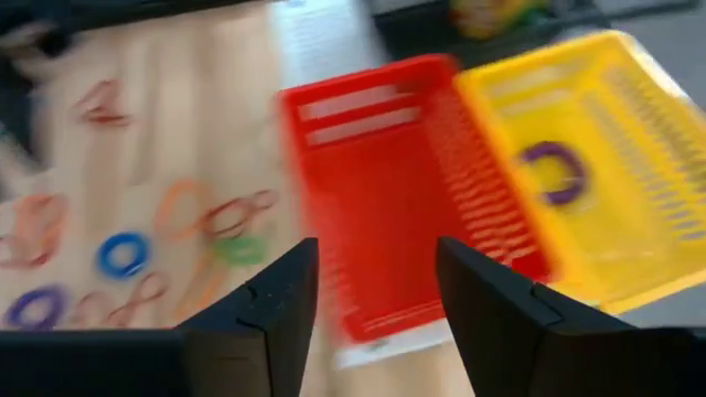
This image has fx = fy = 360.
Which way should the yellow basket at (x=618, y=131) be pushed to move it toward the nearest side edge of the photo, right or left? Right.
If this photo were rotated 180 degrees, which side would the yellow basket at (x=618, y=131) be on, left or right? Left.
